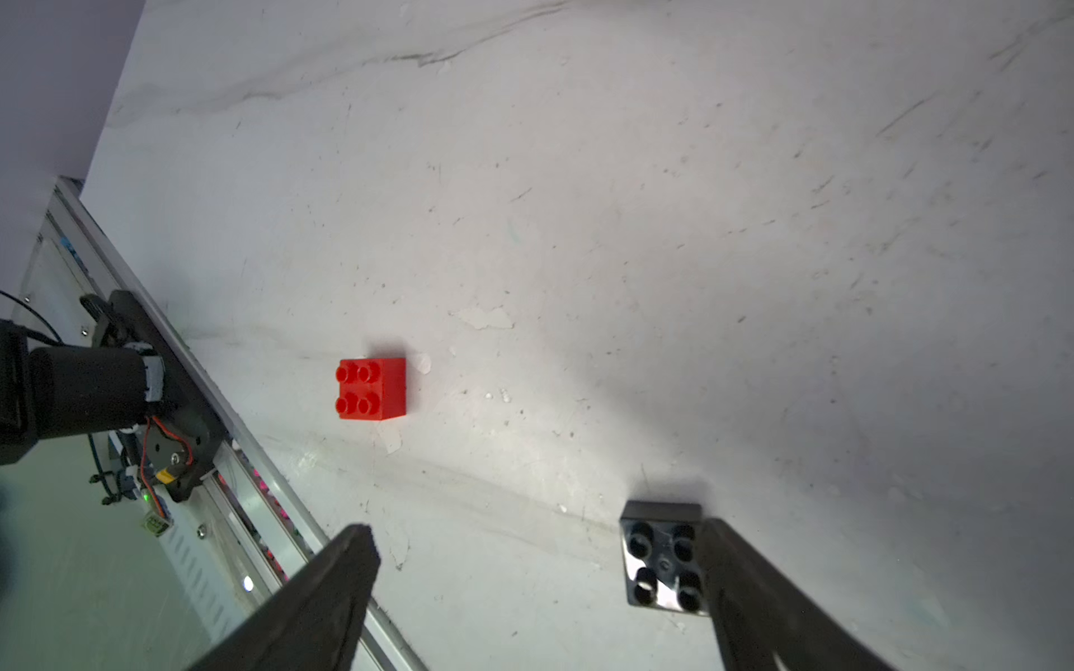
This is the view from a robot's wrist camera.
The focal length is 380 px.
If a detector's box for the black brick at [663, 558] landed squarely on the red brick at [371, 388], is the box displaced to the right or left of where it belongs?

left

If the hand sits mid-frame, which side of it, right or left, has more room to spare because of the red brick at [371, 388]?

right

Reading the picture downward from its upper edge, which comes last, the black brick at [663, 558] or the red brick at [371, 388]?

the black brick

